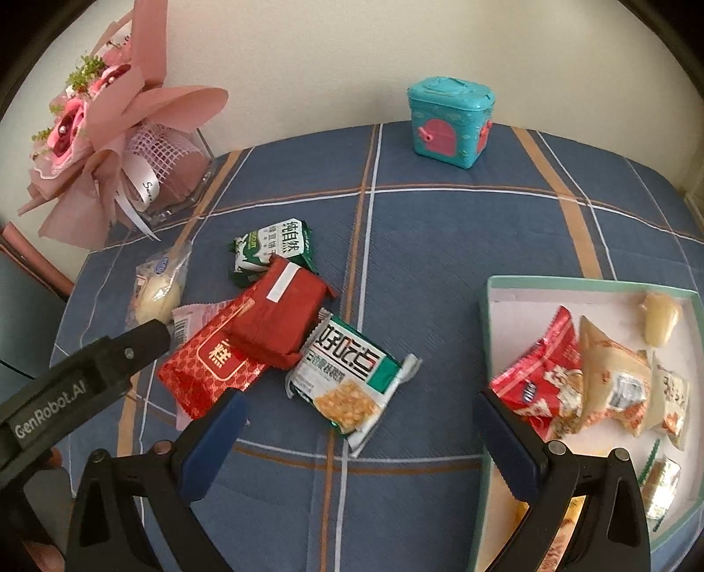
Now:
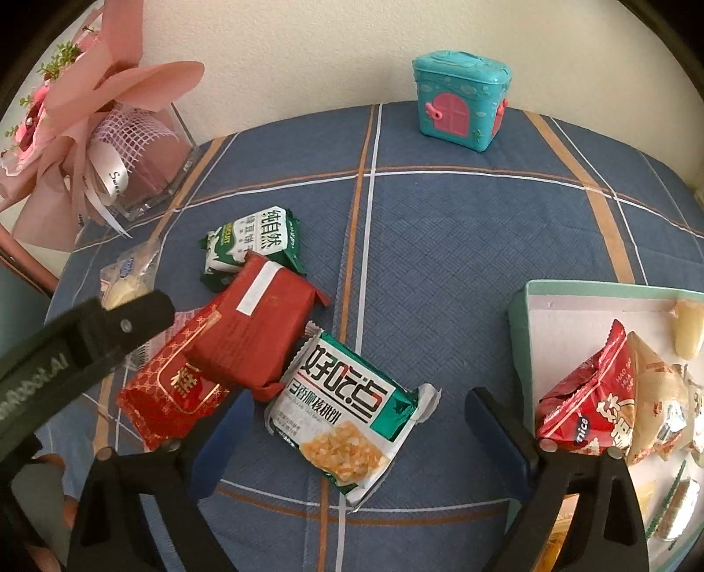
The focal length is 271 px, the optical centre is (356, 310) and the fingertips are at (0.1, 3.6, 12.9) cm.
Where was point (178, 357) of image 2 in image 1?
[217, 335]
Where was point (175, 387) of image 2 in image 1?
[213, 359]
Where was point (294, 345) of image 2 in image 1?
[310, 325]
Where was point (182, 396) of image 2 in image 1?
[218, 366]
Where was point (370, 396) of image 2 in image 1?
[367, 361]
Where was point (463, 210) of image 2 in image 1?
[445, 221]
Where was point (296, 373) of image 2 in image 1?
[311, 346]
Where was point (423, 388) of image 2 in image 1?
[408, 358]
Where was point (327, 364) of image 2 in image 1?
[335, 338]
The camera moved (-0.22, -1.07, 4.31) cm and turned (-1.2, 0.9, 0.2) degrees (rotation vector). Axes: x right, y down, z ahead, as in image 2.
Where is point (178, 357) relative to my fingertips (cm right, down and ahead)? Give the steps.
Same point in image 1: (217, 335)
Lens distortion: too large to triangulate
Estimated depth ≈ 12.2 cm
Right of the camera ≈ -9.6 cm
Down from the camera ≈ 2.5 cm
From the fingertips = (right, down, depth) - fingertips = (-9.6, 2.5, 12.2) - (0.1, 3.6, 12.9) = (-9.7, -1.1, -0.7) cm
Between the fingers? no
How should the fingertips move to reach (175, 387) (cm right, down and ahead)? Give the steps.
Same point in image 1: (213, 359)
Lens distortion: too large to triangulate
Estimated depth ≈ 11.4 cm
Right of the camera ≈ -9.4 cm
Down from the camera ≈ 4.0 cm
From the fingertips = (right, down, depth) - fingertips = (-9.4, 4.0, 11.4) - (0.1, 3.6, 12.9) = (-9.5, 0.4, -1.5) cm
Between the fingers? no
